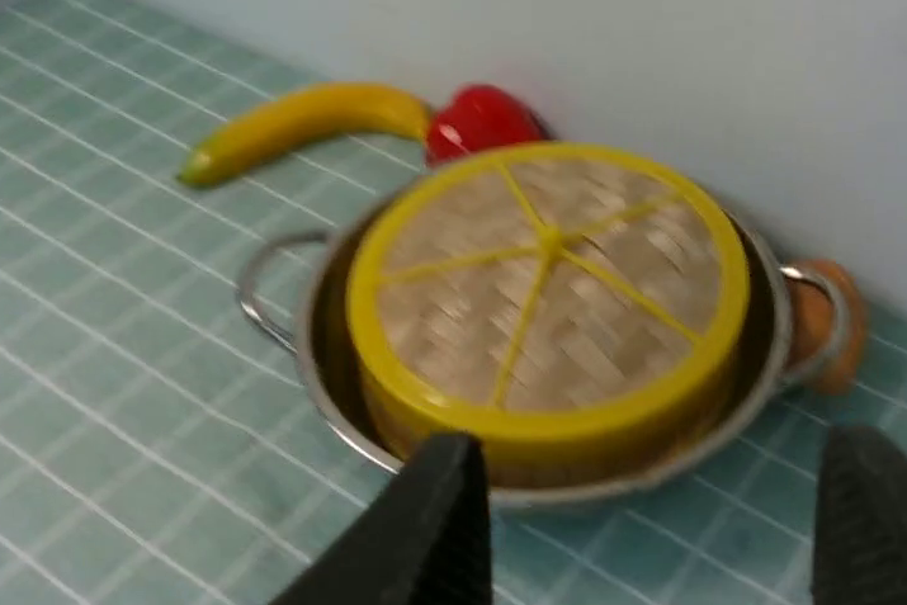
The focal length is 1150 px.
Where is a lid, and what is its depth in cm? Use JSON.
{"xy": [549, 296], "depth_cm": 58.8}
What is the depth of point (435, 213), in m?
0.626
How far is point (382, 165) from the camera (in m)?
0.831
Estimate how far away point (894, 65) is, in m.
0.626
